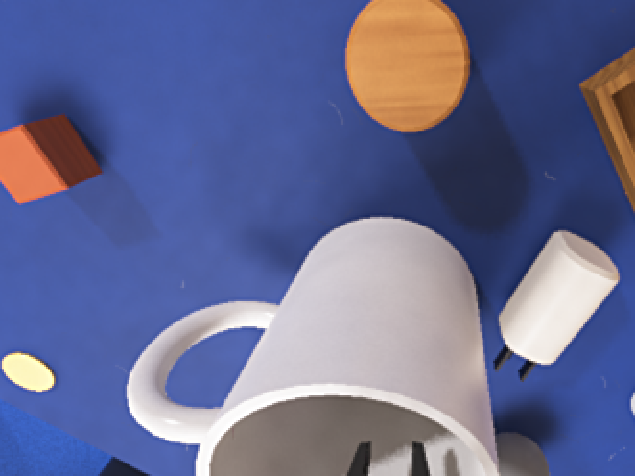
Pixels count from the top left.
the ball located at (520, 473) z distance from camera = 18 cm
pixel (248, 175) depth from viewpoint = 19 cm
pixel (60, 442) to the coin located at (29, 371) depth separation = 141 cm
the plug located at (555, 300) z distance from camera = 15 cm
